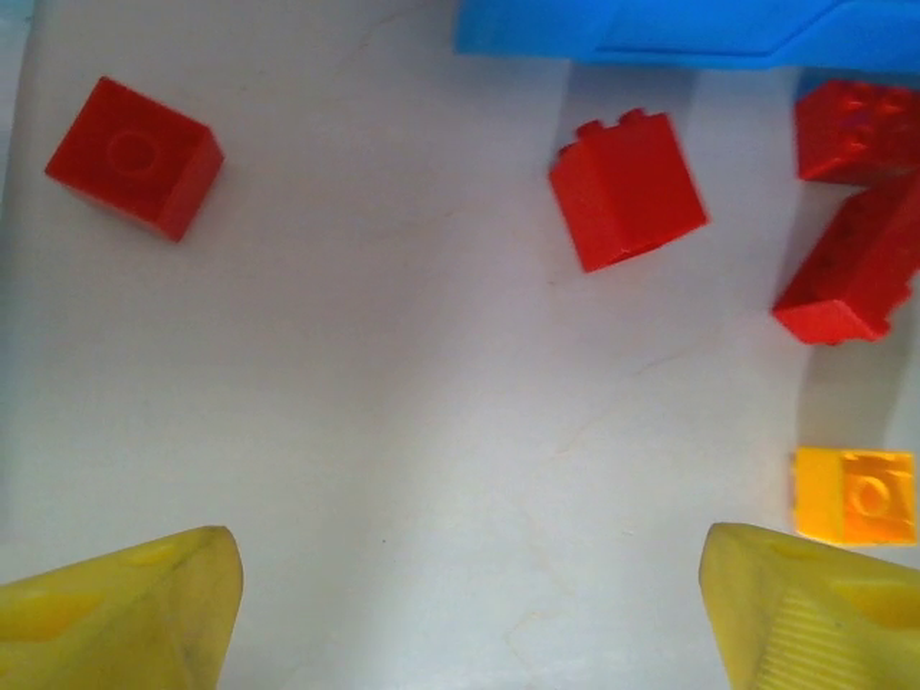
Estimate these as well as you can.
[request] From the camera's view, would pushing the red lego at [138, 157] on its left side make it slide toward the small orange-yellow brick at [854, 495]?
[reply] Yes
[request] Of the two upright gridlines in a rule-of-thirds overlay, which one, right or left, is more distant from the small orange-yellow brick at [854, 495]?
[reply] Left
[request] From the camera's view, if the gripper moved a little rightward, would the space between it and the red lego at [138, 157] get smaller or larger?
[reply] Larger
